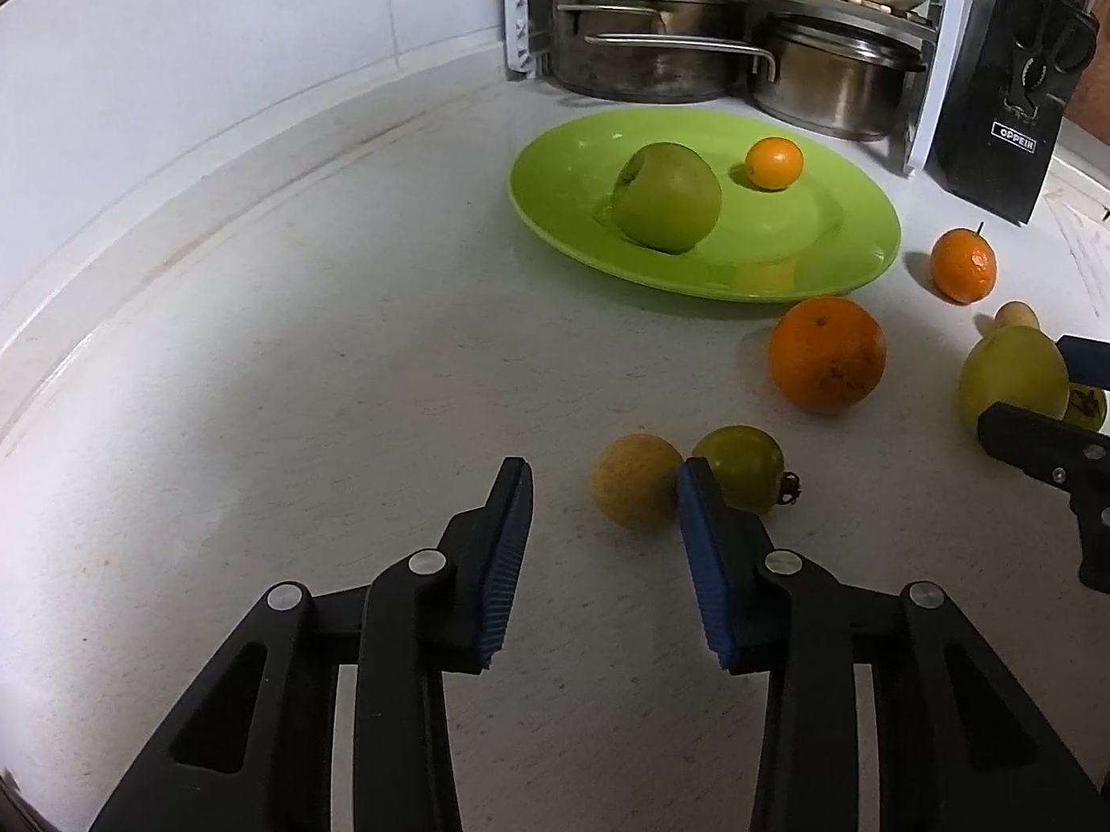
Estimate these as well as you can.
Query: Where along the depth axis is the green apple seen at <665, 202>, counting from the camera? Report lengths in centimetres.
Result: 19.9cm.
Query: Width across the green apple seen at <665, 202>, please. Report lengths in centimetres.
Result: 4.8cm.
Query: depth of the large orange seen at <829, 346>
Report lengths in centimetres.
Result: 14.6cm.
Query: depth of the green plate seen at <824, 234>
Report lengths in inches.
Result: 9.4in.
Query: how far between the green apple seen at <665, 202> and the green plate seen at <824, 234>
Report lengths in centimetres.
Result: 10.1cm.
